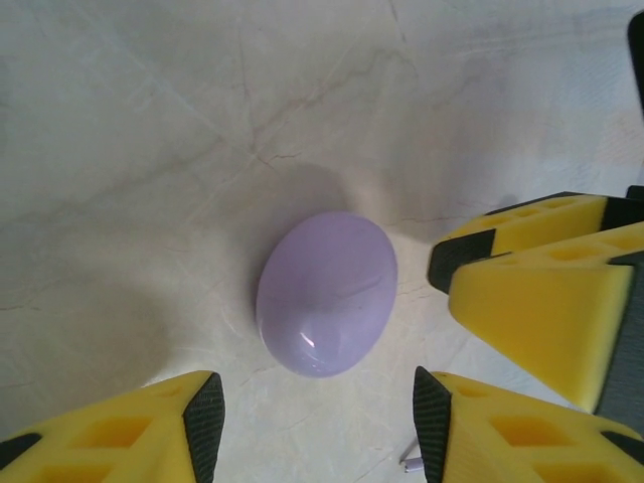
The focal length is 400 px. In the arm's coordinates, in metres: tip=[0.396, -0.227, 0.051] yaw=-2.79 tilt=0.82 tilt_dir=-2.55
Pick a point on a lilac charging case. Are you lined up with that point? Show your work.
Lilac charging case: pixel (327, 294)
Going straight down, the gripper lands at: (274, 365)
Error right in the image ≈ 0.012 m
Error up in the image ≈ 0.018 m
Image right, in the arm's axes = (cos(yaw), sin(yaw)) = (cos(-2.79), sin(-2.79)) = (-0.939, -0.344)
Image up, in the arm's axes = (-sin(yaw), cos(yaw)) = (0.344, -0.939)
Move = error right × image right + error up × image up = 0.012 × (-0.939, -0.344) + 0.018 × (0.344, -0.939) = (-0.005, -0.021) m
Goal = tip + move = (0.396, -0.227) + (-0.005, -0.021) = (0.391, -0.248) m
Distance to move = √((-0.005)² + (-0.021)²) = 0.022 m
Lined up (within 0.02 m)? 0.022 ≥ 0.02, so no
